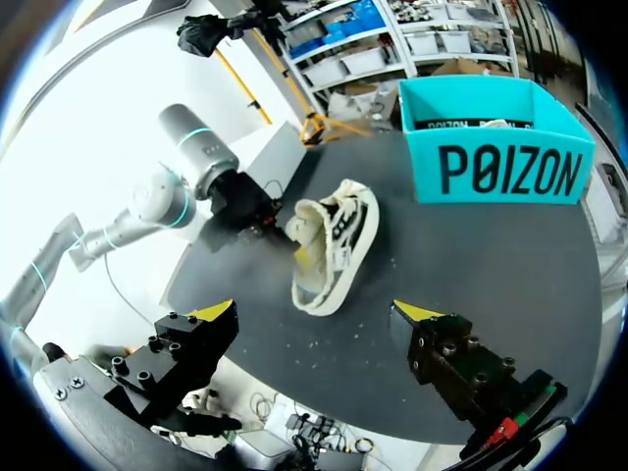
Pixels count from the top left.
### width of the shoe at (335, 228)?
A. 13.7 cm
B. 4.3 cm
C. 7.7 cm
A. 13.7 cm

